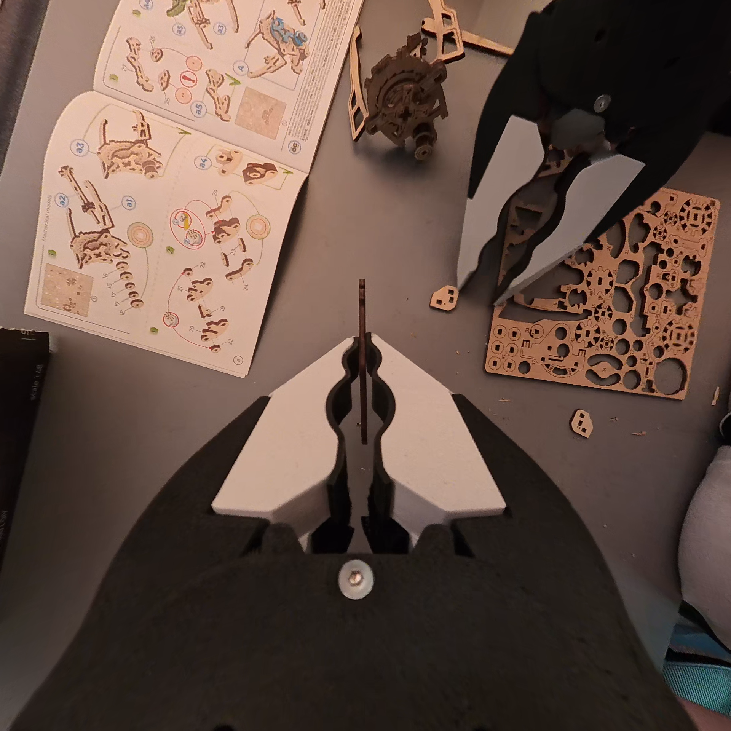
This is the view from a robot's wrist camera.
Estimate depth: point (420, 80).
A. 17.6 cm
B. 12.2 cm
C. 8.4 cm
A.
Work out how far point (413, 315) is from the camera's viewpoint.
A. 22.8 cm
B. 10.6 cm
A.
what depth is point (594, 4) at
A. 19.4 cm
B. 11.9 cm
B.
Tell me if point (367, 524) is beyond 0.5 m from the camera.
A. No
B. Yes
A.
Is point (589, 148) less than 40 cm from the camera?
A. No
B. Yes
B.
